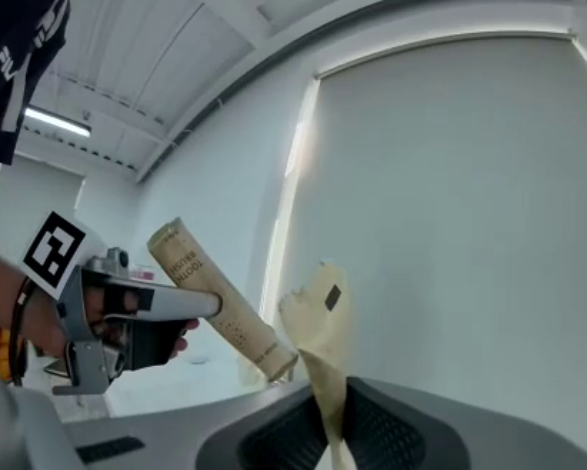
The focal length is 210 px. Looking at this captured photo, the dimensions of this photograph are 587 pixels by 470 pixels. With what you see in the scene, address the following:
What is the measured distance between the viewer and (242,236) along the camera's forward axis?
1142mm

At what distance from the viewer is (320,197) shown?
103.8 centimetres

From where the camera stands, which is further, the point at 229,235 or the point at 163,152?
the point at 163,152

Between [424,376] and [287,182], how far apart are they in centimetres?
108.7

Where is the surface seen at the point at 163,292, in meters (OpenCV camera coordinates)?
(-0.112, 0.045, 0.172)

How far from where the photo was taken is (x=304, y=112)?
130.9 centimetres

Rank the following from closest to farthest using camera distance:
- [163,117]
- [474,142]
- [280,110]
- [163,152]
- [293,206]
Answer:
[474,142], [293,206], [280,110], [163,117], [163,152]

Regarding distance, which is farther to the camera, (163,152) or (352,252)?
(163,152)

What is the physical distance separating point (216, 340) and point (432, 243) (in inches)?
43.72

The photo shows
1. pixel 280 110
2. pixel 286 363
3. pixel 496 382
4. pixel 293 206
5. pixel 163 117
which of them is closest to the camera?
pixel 286 363

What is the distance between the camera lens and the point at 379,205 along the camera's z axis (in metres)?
0.823

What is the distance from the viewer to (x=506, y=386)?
0.340m

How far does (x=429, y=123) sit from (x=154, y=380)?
4.901 ft

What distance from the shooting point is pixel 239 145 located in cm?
148.9

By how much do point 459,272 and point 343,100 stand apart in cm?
112.6

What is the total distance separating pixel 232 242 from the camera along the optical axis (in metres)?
1.196

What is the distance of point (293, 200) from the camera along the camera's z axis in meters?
1.153

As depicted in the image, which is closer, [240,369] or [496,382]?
[496,382]

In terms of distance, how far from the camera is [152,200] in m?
2.956

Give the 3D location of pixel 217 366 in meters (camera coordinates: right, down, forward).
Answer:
(-0.363, 0.573, 0.863)

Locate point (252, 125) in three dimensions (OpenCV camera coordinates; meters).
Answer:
(-0.298, -0.756, 1.465)

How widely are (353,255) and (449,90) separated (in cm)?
89.9

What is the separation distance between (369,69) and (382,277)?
126.6 centimetres
